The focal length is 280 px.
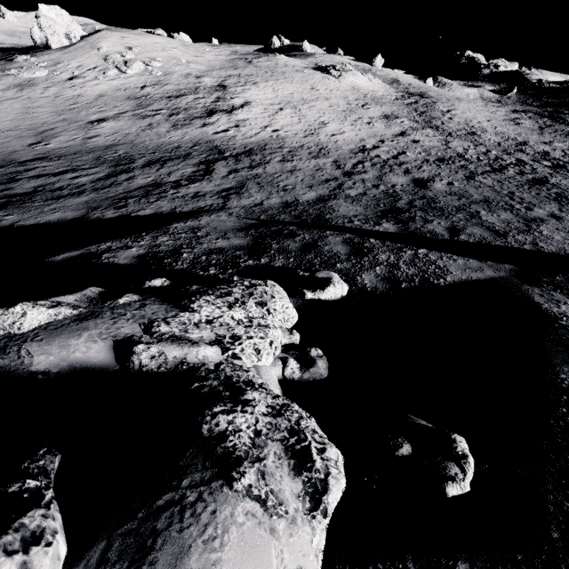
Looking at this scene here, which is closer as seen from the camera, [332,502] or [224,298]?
[332,502]

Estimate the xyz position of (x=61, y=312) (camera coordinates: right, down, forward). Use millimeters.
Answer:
(-1766, 222, 2256)

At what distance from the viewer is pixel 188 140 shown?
16.2m

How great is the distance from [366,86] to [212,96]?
73.9 feet

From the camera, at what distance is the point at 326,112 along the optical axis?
24188 millimetres

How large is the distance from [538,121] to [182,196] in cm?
3718

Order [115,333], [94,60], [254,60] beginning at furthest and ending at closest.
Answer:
[254,60]
[94,60]
[115,333]

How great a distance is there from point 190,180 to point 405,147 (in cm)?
1381

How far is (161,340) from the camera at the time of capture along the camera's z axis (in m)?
2.17

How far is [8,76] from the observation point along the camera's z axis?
890 inches

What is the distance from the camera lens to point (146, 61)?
87.0ft

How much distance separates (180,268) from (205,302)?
2.22 m

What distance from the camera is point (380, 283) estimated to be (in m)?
4.77

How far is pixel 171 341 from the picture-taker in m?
2.17

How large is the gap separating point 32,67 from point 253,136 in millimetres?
21247

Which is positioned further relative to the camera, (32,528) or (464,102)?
(464,102)

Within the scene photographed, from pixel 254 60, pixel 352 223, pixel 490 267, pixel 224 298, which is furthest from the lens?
pixel 254 60

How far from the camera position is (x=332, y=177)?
1242cm

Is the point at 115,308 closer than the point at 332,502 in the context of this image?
No

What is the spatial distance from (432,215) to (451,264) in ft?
11.5

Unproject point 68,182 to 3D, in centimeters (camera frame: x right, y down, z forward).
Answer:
(-831, -392, 1097)

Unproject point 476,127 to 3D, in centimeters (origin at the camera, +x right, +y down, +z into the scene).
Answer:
(1722, -1404, 2545)

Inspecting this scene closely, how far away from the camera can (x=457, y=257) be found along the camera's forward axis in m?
5.99
